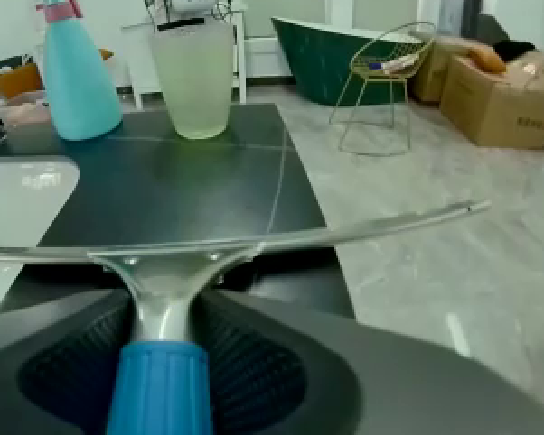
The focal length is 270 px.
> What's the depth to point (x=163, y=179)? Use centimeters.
approx. 19.8 cm
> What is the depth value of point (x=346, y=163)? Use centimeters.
approx. 158.9 cm
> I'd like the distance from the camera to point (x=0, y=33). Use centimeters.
approx. 151.2 cm
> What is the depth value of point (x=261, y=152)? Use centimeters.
approx. 23.3 cm
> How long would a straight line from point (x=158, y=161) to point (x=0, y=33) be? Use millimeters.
approx. 3571 mm
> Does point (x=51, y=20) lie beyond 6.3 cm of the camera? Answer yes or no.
yes
